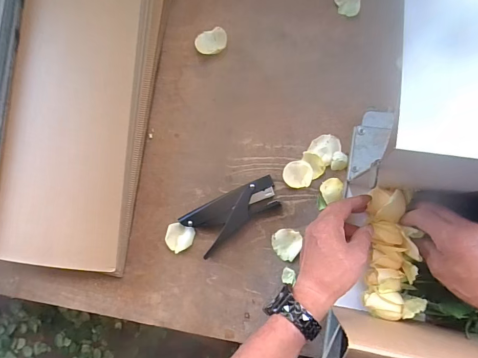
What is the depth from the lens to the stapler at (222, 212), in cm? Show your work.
Opposite edges: (194, 228), (270, 175)
Actual size across the line of sight ~ 13.9 cm
Size in the image = sqrt((270 - 194)**2 + (228 - 175)**2) = 93 px
Focal length ~ 340 px
Depth = focal length * actual size / size in the image = 340 * 13.9 / 93 = 50.8 cm
